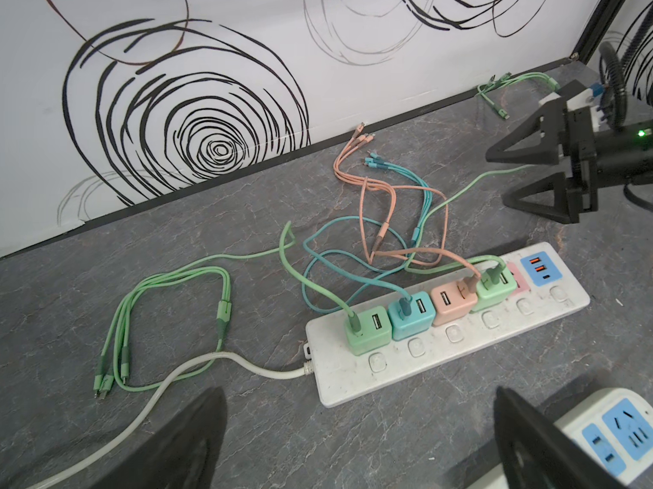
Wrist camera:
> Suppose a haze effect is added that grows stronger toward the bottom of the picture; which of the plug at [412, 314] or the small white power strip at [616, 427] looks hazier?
The small white power strip.
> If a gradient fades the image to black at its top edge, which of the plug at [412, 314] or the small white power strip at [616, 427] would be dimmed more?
The plug.
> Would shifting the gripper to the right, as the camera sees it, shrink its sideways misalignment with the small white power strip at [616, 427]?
Yes.
